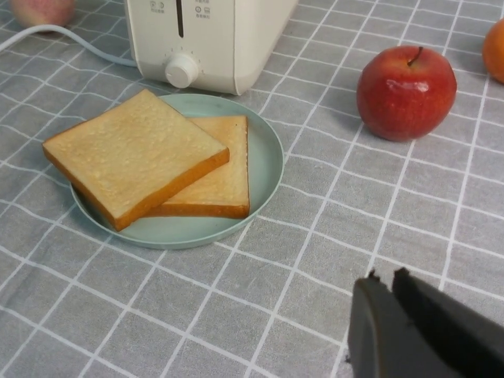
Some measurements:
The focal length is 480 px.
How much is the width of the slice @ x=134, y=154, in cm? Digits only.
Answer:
11.4
